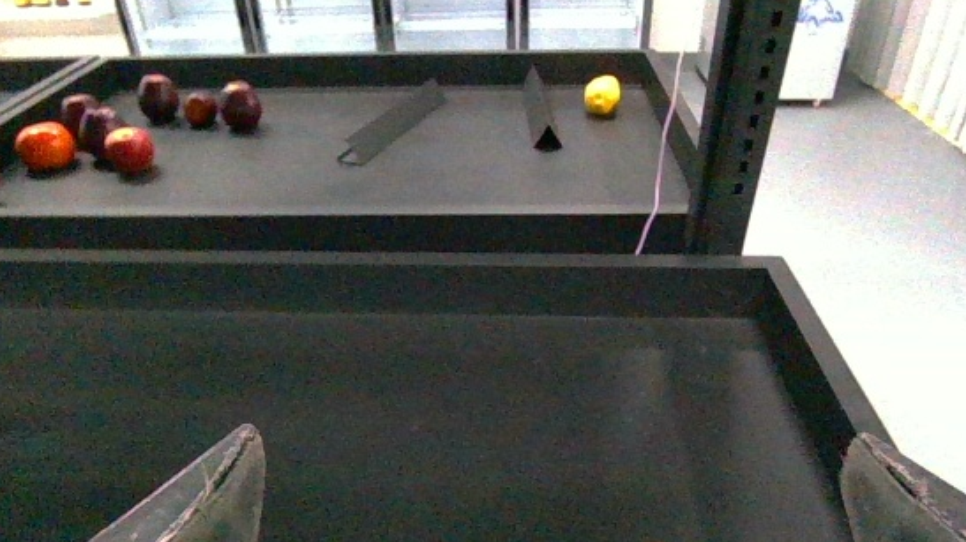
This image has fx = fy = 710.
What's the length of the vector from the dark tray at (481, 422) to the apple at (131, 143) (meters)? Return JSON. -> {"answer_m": 0.853}
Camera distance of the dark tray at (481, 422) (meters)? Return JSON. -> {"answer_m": 0.689}
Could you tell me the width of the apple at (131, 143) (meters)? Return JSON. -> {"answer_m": 0.078}
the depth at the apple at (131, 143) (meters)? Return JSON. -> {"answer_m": 1.169}
